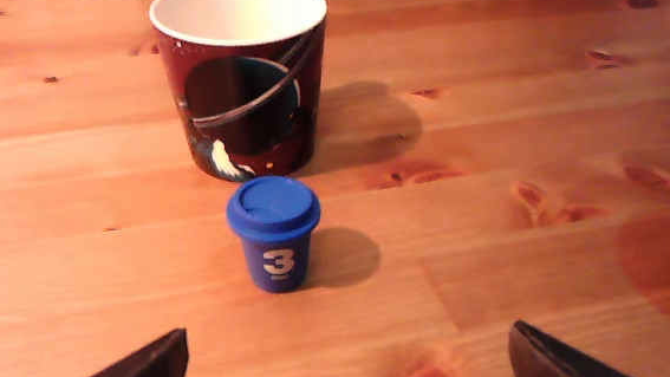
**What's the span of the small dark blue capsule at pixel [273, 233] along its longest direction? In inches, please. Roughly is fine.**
2 inches

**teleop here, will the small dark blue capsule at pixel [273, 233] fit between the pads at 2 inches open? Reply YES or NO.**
YES

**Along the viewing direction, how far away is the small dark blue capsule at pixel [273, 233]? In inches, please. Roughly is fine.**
8 inches

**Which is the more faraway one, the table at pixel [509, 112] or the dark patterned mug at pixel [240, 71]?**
The table

